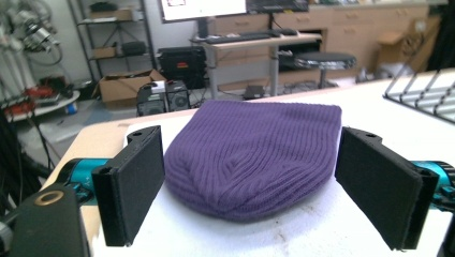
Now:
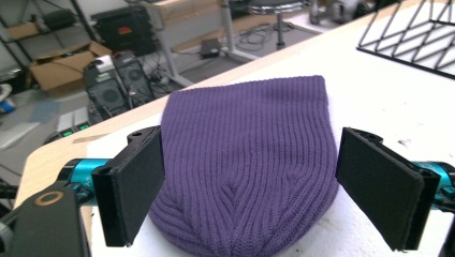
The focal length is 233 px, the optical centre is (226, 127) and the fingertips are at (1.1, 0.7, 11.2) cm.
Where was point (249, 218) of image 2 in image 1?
[240, 182]
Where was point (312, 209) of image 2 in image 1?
[296, 185]
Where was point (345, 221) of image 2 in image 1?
[327, 211]
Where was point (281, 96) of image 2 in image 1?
[298, 116]
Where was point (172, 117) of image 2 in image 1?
[201, 115]
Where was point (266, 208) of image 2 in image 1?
[257, 178]
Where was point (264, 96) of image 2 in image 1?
[283, 114]
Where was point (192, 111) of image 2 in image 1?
[219, 114]
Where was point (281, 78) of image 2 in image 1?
[302, 103]
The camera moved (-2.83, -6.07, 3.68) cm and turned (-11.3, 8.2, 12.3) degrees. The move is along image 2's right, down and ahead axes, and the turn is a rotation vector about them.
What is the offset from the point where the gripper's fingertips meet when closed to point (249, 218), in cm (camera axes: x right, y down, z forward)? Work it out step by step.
Same point in image 1: (240, 182)
Lens distortion: small
Without the rotation = (240, 182) rotated by (11.3, -8.2, -12.3) degrees = (213, 135)
Parallax in y = 135 − 218 = -83 px
Pixels from centre = 135 − 127 = 8 px
Depth = (focal length × move down − pixels from centre × move ahead) / parallax = (233 × (-6.07) − 8 × 3.68) / (-83) = (-1414.31 − 29.44) / (-83) = -1443.75 / (-83) = 17.4 cm
Right of the camera = (x − centre x) × depth / focal length = (249 − 226) × 17.4 / 233 = 1.7 cm
Down from the camera = (y − centre y) × depth / focal length = (218 − 127) × 17.4 / 233 = 6.8 cm
From the fingertips = (right, down, depth) − fingertips = (1.7, 6.8, 17.4) − (1.1, 0.7, 11.2) = (0.6, 6.1, 6.2) cm
Between the fingers? no
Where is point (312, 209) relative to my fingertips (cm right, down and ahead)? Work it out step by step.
Same point in image 1: (296, 185)
Lens distortion: small
Without the rotation = (296, 185) rotated by (11.3, -8.2, -12.3) degrees = (265, 125)
Parallax in y = 125 − 209 = -84 px
Pixels from centre = 125 − 127 = -2 px
Depth = (focal length × move down − pixels from centre × move ahead) / parallax = (233 × (-6.07) − (-2) × 3.68) / (-84) = (-1414.31 − (-7.36)) / (-84) = -1406.95 / (-84) = 16.7 cm
Right of the camera = (x − centre x) × depth / focal length = (312 − 226) × 16.7 / 233 = 6.2 cm
Down from the camera = (y − centre y) × depth / focal length = (209 − 127) × 16.7 / 233 = 5.9 cm
From the fingertips = (right, down, depth) − fingertips = (6.2, 5.9, 16.7) − (1.1, 0.7, 11.2) = (5.1, 5.2, 5.5) cm
Between the fingers? no
